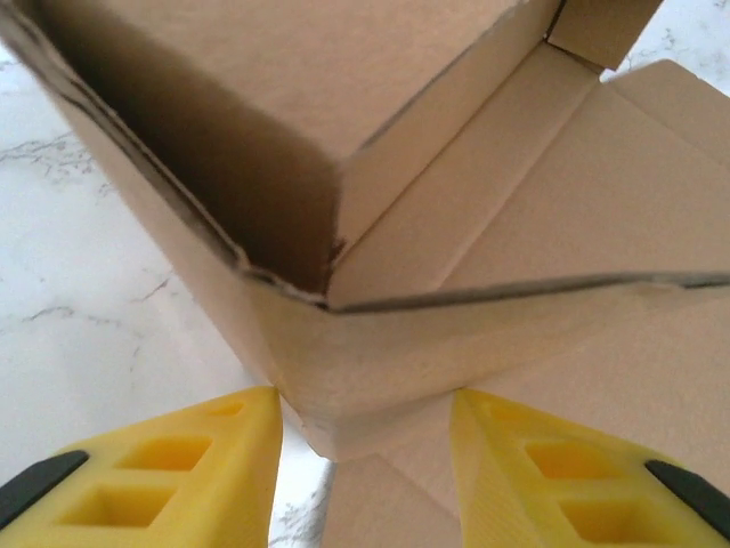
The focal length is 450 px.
Q1. Quick one: depth of the surface at (178,376)? Roughly is fine.
A1. 7 inches

Q2. Quick one: depth of the surface at (564,112)? Roughly is fine.
A2. 11 inches

Q3. Quick one: depth of the surface at (445,176)? Roughly is fine.
A3. 10 inches

Q4. Quick one: depth of the surface at (569,424)? Roughly is fine.
A4. 3 inches

Q5. Quick one: depth of the surface at (90,166)? Roughly is fine.
A5. 8 inches

Q6. Quick one: depth of the surface at (457,404)? Roughly is fine.
A6. 4 inches

Q7. Find the depth of the surface at (349,276). Roughly is fine.
A7. 8 inches

